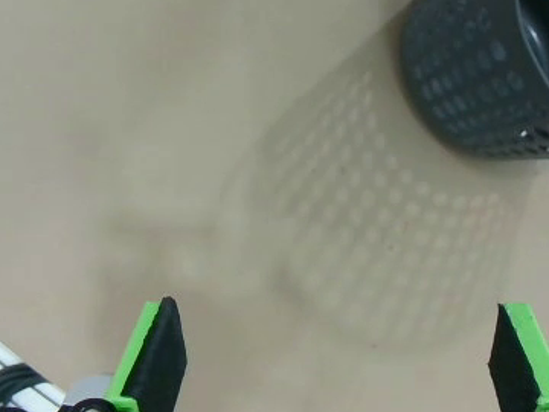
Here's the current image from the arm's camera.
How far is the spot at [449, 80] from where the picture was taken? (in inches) ~15.8 inches
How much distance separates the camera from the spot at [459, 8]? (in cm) ~34.0 centimeters
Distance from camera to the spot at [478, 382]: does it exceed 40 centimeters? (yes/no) Yes
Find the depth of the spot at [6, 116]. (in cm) ~41.6 centimeters
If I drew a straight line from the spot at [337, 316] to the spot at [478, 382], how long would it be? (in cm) ~16.2 centimeters
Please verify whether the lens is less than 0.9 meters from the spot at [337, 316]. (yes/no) Yes
